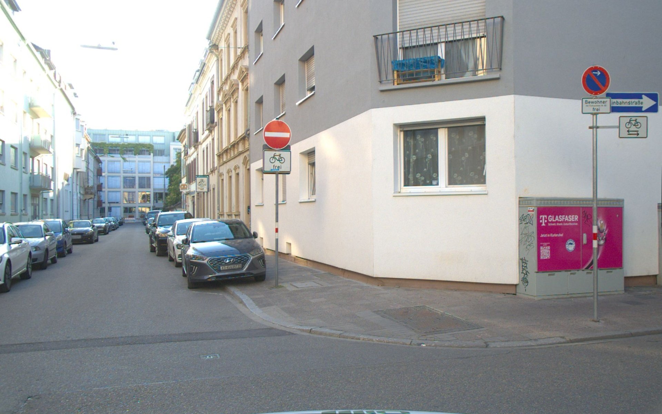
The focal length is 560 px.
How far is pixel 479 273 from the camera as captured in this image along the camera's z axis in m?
10.2

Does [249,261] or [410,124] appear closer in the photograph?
[410,124]

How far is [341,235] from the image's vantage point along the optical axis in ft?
42.4

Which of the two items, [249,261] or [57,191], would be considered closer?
[249,261]

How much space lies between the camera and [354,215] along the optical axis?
12.1 metres

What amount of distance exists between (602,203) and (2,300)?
38.5 feet

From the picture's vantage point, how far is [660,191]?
11027mm

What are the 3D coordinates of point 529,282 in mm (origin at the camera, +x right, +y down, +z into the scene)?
(3356, 1300, 9660)

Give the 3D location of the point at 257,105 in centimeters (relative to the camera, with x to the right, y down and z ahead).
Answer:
(-316, -376, 2236)

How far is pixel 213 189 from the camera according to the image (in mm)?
35708

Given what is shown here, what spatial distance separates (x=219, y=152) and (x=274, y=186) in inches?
594

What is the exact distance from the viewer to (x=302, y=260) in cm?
1638

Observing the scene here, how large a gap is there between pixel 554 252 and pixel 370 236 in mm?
3484

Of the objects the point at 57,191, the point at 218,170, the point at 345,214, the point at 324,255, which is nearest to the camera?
the point at 345,214

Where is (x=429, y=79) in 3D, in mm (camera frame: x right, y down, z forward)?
(1852, -2354, 11063)

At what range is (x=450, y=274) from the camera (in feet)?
34.1

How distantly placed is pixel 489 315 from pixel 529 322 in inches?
24.9

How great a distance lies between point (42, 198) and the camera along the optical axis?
4470cm

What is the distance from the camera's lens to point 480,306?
905 cm

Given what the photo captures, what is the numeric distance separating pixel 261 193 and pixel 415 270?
12696 mm

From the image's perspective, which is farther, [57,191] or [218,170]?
[57,191]

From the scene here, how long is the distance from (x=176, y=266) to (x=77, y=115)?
53.8 metres

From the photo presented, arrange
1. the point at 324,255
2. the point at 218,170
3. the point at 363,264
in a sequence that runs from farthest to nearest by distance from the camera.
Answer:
1. the point at 218,170
2. the point at 324,255
3. the point at 363,264
